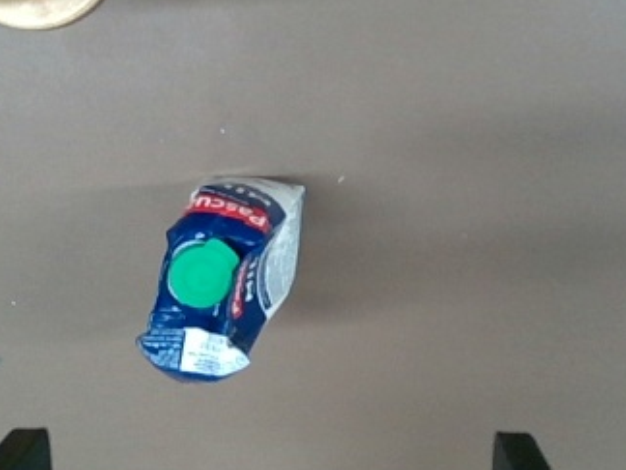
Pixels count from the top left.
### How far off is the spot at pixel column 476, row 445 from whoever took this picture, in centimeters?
60.1 cm

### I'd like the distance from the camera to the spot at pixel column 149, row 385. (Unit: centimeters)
59.1 cm

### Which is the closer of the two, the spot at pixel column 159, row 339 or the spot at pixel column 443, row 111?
The spot at pixel column 159, row 339

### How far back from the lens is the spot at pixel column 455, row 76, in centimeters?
53.5 cm

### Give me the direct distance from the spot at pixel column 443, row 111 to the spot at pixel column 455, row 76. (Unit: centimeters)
2.6 cm

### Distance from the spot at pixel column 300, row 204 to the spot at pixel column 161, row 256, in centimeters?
11.8 cm

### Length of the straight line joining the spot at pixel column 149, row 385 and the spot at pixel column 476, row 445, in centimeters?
26.1 cm

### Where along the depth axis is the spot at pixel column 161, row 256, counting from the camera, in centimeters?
56.7 cm

